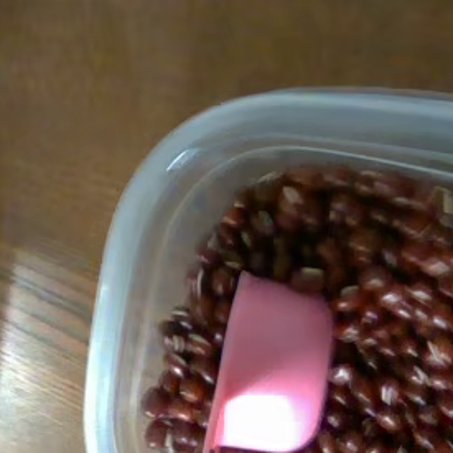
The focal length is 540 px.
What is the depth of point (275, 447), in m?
0.129
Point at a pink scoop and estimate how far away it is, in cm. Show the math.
Location: (270, 394)
Edge pixels: (258, 450), (290, 290)
Size in the image = √((290 - 258)² + (450 - 290)²) = 163 px
Physical size ≈ 3.9 cm
Depth = focal length · physical size / size in the image = 540 · 3.9 / 163 = 12.9 cm
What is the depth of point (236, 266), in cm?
13.4
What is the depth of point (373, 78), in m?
0.158
